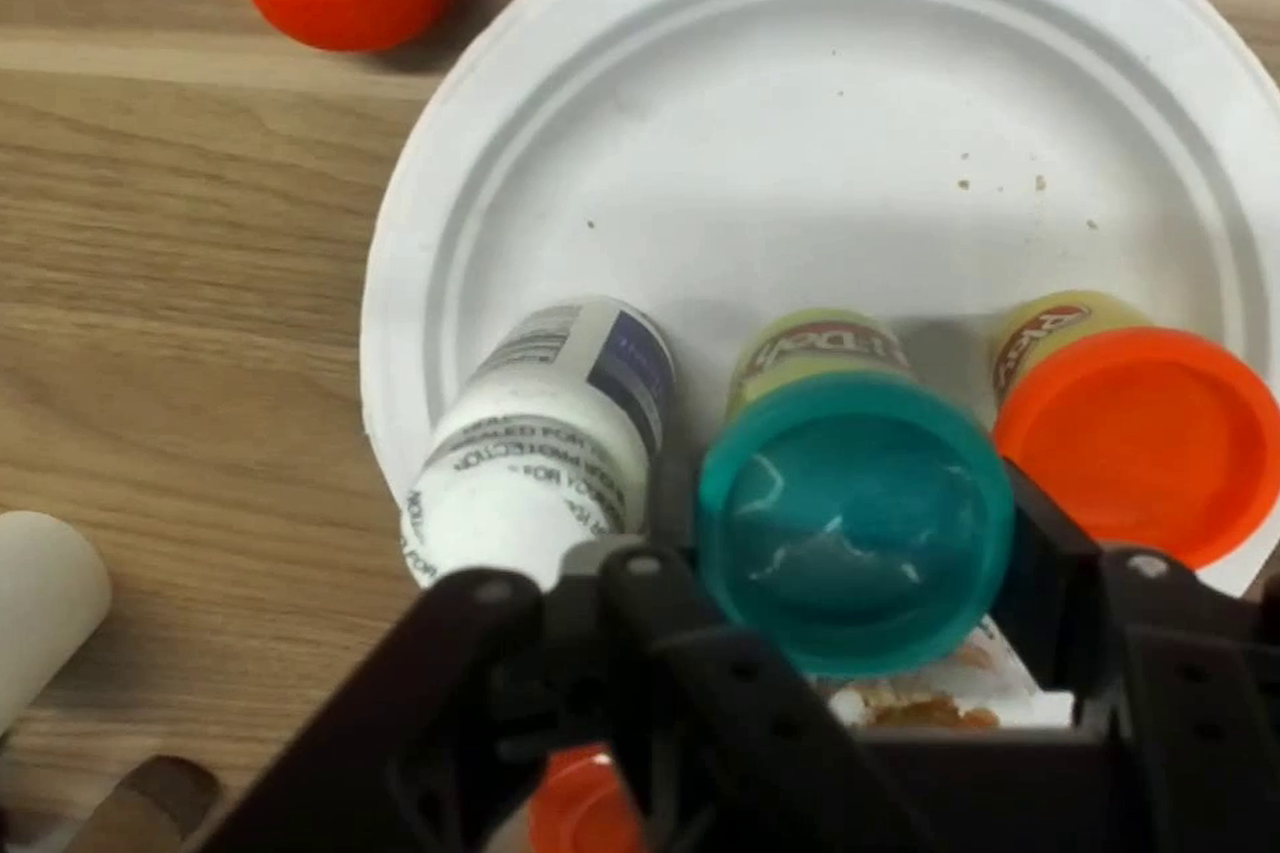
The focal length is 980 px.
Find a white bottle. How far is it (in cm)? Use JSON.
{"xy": [551, 426], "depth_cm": 17.8}
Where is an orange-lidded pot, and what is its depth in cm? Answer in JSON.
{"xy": [1144, 446], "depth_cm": 18.4}
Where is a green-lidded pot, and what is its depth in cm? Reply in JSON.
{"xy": [865, 494], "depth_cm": 15.8}
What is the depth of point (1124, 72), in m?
0.195
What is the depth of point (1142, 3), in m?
0.186
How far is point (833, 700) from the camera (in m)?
0.187
